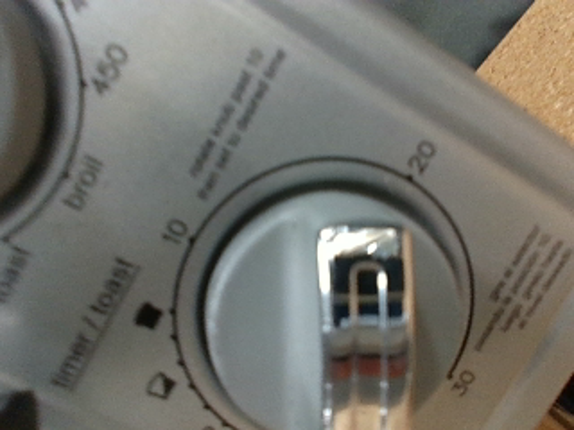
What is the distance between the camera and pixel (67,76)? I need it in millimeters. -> About 67 mm.
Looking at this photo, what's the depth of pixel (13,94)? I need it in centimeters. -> About 6 cm.
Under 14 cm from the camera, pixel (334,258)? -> Yes.
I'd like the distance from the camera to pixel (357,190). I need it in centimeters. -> About 8 cm.
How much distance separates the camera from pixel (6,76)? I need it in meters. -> About 0.06 m.
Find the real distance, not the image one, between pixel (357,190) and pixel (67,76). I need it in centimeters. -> About 4 cm.
